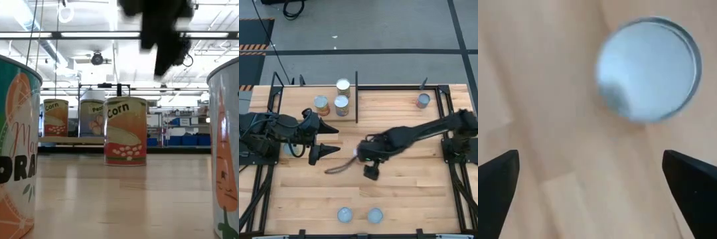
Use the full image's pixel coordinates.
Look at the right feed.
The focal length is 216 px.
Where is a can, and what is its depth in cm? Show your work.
Pixel: (649, 69)
Endpoints: (596, 69), (701, 69)
Size in the image = 701 − 596 = 105 px
True size ≈ 6.8 cm
Depth = focal length × true size ÷ size in the image = 216 × 6.8 ÷ 105 = 14.0 cm
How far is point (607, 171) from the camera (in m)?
0.246
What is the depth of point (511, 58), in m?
0.249
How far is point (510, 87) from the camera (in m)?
0.252
